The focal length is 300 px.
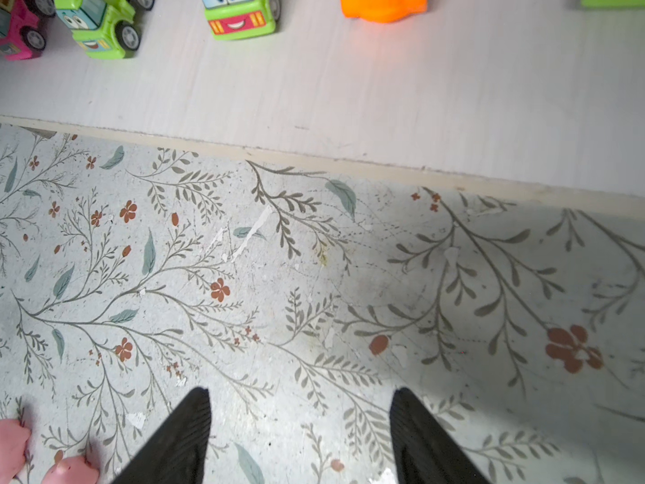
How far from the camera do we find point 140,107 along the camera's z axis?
0.14 m

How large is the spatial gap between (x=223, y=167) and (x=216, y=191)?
0.02m

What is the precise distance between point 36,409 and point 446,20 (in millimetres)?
353

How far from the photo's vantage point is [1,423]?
0.694 ft

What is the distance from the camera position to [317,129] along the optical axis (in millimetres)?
113

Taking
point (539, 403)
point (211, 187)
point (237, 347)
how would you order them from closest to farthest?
point (539, 403)
point (237, 347)
point (211, 187)

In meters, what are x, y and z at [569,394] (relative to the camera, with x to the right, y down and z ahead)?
(0.102, 0.059, 0.135)

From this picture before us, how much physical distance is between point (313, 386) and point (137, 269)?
0.15 m

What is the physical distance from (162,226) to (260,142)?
0.13m

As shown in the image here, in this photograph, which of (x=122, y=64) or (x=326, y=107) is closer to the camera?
(x=326, y=107)

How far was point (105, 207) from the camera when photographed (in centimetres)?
23.4

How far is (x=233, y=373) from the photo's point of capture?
18.1 centimetres

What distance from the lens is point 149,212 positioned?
0.718ft

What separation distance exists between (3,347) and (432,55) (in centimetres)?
38.0

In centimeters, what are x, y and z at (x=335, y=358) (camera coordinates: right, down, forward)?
(0.6, 5.8, 16.5)

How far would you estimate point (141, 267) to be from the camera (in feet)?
0.70

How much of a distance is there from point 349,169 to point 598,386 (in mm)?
131

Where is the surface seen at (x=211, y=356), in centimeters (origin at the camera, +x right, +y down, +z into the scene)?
(-7.0, 6.7, 18.7)

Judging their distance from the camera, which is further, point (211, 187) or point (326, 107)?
point (211, 187)

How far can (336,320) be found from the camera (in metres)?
0.17

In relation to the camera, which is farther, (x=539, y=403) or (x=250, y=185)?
(x=250, y=185)

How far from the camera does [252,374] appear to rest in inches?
6.99

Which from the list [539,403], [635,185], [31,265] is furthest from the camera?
[31,265]
